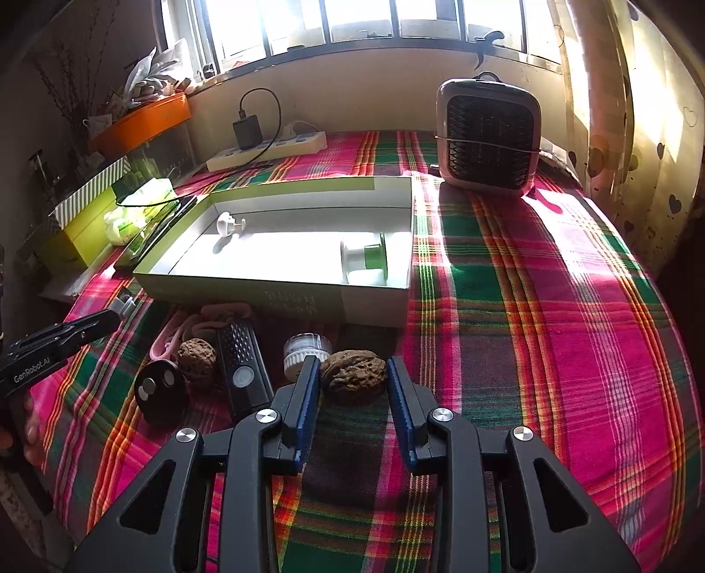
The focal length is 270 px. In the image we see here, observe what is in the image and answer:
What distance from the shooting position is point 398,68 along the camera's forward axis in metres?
0.397

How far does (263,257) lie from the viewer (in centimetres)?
23.4

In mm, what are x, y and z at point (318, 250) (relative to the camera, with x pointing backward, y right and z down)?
(-229, -28, -39)

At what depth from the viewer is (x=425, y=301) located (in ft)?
0.590

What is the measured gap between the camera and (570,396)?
11.5 centimetres

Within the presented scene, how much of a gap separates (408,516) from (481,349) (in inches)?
4.11

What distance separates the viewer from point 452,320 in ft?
0.546

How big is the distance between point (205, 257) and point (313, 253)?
121 millimetres

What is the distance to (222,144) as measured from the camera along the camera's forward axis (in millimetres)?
560

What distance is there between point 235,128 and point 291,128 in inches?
4.60

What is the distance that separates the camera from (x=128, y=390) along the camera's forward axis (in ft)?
0.500

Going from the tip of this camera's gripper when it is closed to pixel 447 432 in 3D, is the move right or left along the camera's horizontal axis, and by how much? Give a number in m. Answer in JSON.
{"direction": "right", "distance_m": 0.028}

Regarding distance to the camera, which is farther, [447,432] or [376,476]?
[376,476]

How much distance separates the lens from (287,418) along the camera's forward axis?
0.078m

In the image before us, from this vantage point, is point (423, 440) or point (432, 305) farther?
point (432, 305)

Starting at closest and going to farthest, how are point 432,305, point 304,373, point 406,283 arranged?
point 304,373, point 406,283, point 432,305

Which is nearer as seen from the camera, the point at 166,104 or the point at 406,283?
the point at 406,283

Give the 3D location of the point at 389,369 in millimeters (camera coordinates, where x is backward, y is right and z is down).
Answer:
(-110, 16, 31)

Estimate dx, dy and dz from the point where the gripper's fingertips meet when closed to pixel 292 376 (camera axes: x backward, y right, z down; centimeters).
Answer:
(-0.3, -3.1, 0.5)

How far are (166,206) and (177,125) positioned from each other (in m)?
0.297

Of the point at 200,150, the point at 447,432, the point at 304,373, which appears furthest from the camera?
the point at 200,150

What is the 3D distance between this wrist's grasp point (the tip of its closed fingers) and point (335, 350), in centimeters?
3.6

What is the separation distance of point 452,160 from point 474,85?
0.093 meters

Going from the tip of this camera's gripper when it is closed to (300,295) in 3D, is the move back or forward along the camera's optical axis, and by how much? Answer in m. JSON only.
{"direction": "forward", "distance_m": 0.030}

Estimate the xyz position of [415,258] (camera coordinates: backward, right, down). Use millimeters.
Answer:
(-210, 51, -29)

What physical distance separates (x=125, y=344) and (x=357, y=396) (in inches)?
8.94

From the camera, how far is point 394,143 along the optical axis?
436 millimetres
